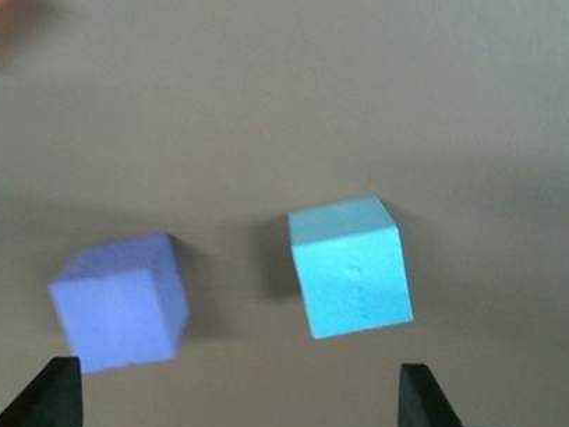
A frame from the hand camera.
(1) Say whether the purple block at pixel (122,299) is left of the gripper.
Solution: Yes.
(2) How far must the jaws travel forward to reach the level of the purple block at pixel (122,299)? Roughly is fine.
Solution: 14 cm.
